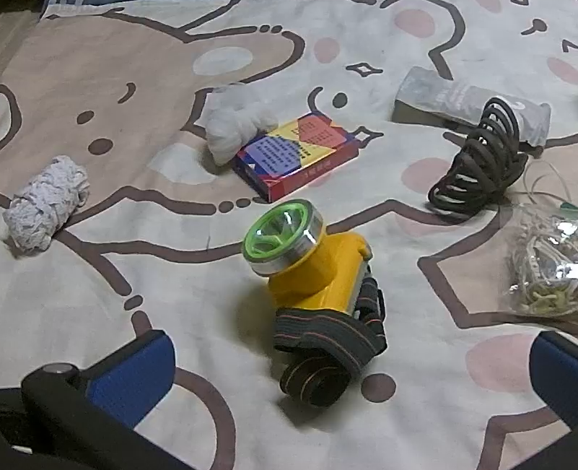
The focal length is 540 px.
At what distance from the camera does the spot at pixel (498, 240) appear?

Around 14.9 in.

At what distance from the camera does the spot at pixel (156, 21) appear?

Around 24.5 in.

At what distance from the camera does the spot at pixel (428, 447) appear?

Around 10.9 in.

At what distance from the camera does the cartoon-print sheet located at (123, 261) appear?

Around 15.7 in.

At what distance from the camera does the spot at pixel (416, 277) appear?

Around 14.3 in.

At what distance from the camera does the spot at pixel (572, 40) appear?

Around 20.7 in.

